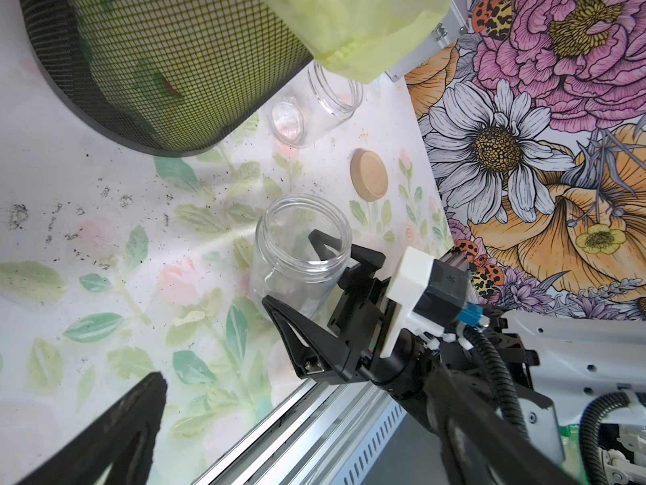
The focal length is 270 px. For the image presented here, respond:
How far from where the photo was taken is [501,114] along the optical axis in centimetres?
63.2

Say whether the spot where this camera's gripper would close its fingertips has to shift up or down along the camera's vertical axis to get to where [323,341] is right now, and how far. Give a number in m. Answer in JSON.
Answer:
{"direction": "down", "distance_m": 0.027}

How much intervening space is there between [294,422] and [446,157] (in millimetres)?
665

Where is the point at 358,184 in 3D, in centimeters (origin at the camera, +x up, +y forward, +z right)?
(9.1, 46.0, 5.7)

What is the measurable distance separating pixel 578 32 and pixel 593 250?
0.391m

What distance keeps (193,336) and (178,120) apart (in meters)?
0.181

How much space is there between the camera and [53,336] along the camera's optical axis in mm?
185

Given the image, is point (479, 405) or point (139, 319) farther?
point (139, 319)

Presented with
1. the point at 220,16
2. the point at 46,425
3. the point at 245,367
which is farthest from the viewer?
the point at 245,367

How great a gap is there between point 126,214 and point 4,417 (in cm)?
14.9

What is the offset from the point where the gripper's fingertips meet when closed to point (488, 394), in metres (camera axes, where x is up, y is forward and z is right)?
(-0.055, 0.116, 0.127)

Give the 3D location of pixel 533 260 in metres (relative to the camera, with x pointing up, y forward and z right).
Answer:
(-0.037, 0.668, 0.481)

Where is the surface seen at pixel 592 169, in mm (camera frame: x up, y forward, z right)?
(134, 571, 521)

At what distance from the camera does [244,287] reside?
29.6cm

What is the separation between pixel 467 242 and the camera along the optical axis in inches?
29.37

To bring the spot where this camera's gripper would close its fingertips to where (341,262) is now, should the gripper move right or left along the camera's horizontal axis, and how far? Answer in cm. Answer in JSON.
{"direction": "right", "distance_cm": 2.3}

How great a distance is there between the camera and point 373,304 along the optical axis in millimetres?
262

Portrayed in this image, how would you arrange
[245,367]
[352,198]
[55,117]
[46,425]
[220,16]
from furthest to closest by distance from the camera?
[352,198], [245,367], [55,117], [46,425], [220,16]

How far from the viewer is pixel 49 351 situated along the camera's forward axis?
0.182 metres

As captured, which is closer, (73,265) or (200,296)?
(73,265)

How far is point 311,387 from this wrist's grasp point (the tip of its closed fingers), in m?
0.272

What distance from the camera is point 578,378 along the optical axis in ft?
0.849

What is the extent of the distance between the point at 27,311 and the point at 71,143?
0.416 ft

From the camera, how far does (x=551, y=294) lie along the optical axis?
2.185 ft

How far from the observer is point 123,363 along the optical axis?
211mm

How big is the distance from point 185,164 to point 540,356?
1.254ft

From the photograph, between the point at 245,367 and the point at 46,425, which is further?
the point at 245,367
